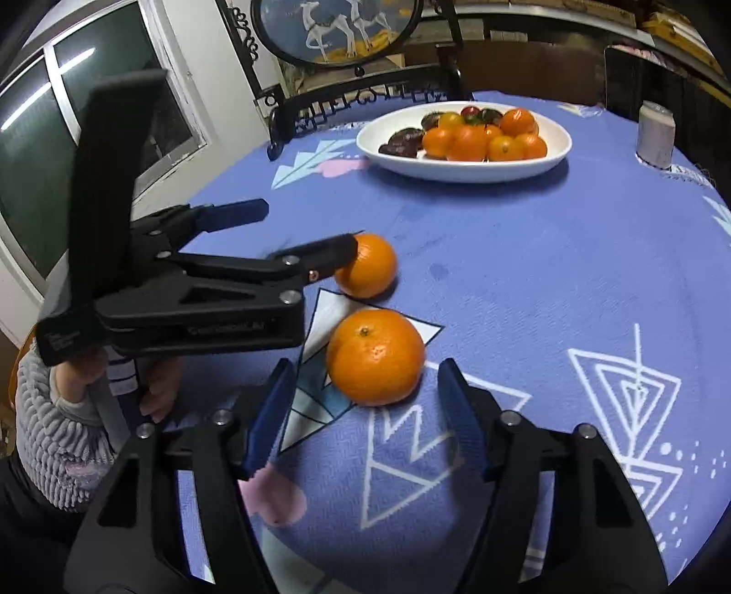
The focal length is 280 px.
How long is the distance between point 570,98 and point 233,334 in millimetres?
1252

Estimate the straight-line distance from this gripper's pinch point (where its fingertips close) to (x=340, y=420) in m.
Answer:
0.032

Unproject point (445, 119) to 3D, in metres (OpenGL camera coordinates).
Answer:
(0.099, 0.212, -0.292)

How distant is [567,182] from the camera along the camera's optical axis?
214 millimetres

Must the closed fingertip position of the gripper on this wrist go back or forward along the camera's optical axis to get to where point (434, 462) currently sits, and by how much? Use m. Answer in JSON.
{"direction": "back", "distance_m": 0.023}

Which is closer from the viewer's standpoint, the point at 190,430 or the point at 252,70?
the point at 190,430

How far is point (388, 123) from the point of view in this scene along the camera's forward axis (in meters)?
0.346

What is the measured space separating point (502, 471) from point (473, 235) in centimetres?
17.0

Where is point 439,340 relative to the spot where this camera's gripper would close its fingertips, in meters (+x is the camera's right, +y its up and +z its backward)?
(0.039, 0.009, -0.019)

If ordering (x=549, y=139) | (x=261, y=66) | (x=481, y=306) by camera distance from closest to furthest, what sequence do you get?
1. (x=481, y=306)
2. (x=549, y=139)
3. (x=261, y=66)

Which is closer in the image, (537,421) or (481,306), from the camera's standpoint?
(537,421)

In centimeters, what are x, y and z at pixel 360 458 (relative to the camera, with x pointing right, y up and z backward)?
(-0.3, -7.9, -11.5)

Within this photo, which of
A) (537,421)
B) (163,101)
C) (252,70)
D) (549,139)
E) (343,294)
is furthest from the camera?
(163,101)

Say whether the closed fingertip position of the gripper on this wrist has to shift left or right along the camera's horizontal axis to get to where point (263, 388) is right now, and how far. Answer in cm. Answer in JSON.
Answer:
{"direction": "left", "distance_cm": 3.8}

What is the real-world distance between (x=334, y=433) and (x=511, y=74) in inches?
49.34

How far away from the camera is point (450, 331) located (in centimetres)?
15.0

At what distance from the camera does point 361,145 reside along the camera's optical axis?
27.7 cm

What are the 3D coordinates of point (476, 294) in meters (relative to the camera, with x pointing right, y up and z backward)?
(0.067, -0.003, -0.161)

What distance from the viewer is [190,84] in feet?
2.867

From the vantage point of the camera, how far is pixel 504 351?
13.3 cm

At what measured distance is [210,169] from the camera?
3.736 feet

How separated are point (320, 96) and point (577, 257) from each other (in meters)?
0.500

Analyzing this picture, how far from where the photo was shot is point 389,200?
25.2 centimetres

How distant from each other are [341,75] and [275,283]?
149.4cm

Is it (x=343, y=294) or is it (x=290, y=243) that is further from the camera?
(x=290, y=243)

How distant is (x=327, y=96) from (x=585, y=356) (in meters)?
0.547

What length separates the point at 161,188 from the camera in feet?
3.169
